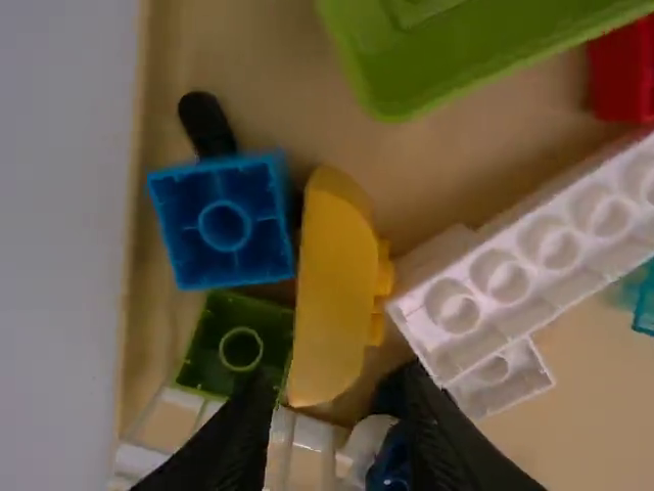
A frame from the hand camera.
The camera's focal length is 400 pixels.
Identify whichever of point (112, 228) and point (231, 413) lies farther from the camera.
Point (112, 228).
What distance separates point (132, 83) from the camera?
Approx. 123 mm.
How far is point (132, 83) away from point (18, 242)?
Approx. 76 mm.
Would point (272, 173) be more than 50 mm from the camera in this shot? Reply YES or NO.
YES.
